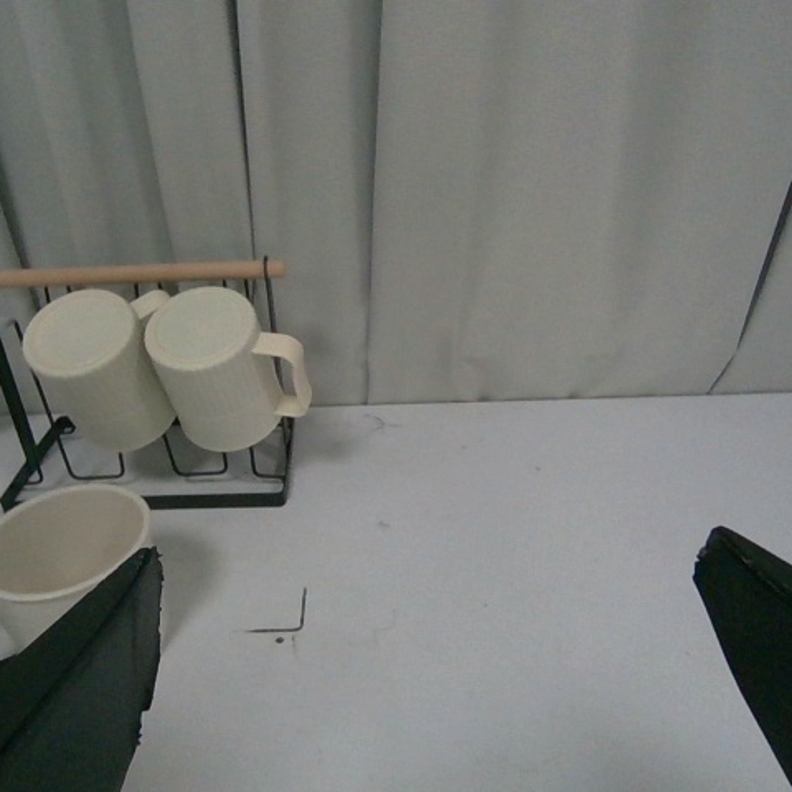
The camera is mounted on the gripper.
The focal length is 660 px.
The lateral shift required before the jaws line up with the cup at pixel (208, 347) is ten centimetres left.
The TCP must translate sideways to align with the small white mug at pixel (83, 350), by eighteen centimetres left.
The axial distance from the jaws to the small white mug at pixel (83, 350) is thirty-one centimetres.
